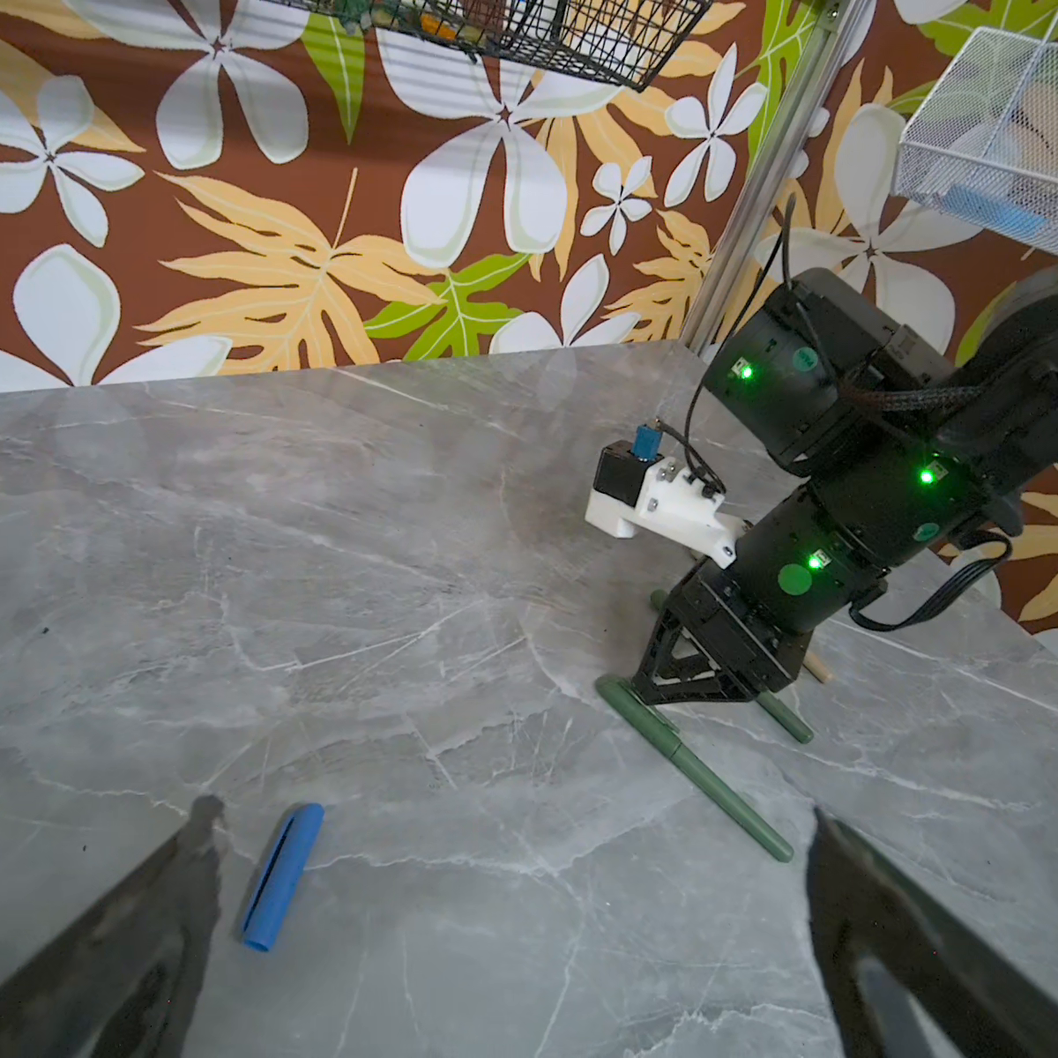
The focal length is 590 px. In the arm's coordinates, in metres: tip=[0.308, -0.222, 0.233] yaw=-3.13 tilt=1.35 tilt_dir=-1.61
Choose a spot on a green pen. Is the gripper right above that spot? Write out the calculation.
Green pen: pixel (693, 765)
Spot straight below the gripper: below the image
Offset right in the image ~ 0.169 m
Offset up in the image ~ 0.151 m
Image right, in the arm's axes = (cos(yaw), sin(yaw)) = (cos(-3.13), sin(-3.13)) = (-1.000, -0.012)
Image up, in the arm's axes = (-sin(yaw), cos(yaw)) = (0.012, -1.000)
Move = offset right * image right + offset up * image up = 0.169 * (-1.000, -0.012) + 0.151 * (0.012, -1.000) = (-0.167, -0.153) m
Goal = tip + move = (0.308, -0.222) + (-0.167, -0.153) = (0.141, -0.375) m
Length of the move = sqrt((-0.167)**2 + (-0.153)**2) = 0.226 m
Lined up (within 0.02 m)? 0.226 >= 0.02, so no
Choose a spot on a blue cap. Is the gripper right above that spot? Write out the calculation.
Blue cap: pixel (286, 875)
Spot straight below the gripper: below the image
Offset right in the image ~ -0.053 m
Offset up in the image ~ 0.072 m
Image right, in the arm's axes = (cos(yaw), sin(yaw)) = (cos(-3.13), sin(-3.13)) = (-1.000, -0.012)
Image up, in the arm's axes = (-sin(yaw), cos(yaw)) = (0.012, -1.000)
Move = offset right * image right + offset up * image up = -0.053 * (-1.000, -0.012) + 0.072 * (0.012, -1.000) = (0.054, -0.071) m
Goal = tip + move = (0.308, -0.222) + (0.054, -0.071) = (0.362, -0.293) m
Length of the move = sqrt(0.054**2 + (-0.071)**2) = 0.089 m
Lined up (within 0.02 m)? 0.089 >= 0.02, so no
